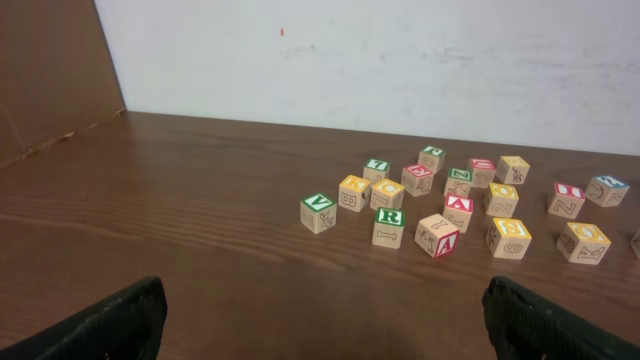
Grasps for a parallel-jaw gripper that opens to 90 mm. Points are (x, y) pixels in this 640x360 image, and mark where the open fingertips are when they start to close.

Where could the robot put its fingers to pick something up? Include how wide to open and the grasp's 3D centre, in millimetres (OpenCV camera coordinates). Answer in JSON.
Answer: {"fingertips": [[364, 229], [411, 237]], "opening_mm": 51, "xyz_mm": [71, 58, 356]}

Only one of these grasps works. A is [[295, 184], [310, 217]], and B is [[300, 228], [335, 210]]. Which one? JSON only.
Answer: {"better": "B", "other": "finger_hits_object"}

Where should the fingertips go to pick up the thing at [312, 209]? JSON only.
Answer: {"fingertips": [[296, 233], [337, 207]]}

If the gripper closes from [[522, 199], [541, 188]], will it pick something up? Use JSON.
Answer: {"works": false, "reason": "misses"}

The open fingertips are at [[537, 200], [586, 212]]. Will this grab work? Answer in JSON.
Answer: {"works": true}

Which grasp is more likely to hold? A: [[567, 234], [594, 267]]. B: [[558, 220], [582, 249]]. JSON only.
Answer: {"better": "A", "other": "finger_hits_object"}

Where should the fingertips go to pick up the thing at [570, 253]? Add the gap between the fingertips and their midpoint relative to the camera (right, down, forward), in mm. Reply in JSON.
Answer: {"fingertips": [[545, 233], [615, 268]], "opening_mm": 64, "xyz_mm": [269, 73, 338]}

